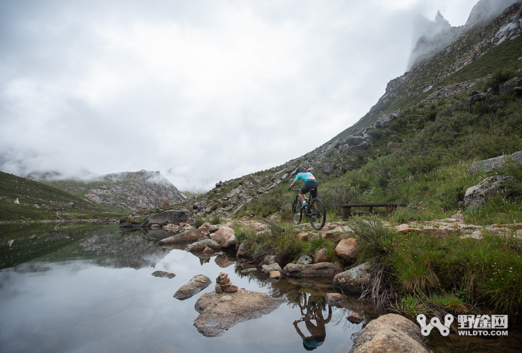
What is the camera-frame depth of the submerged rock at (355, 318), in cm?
367.8
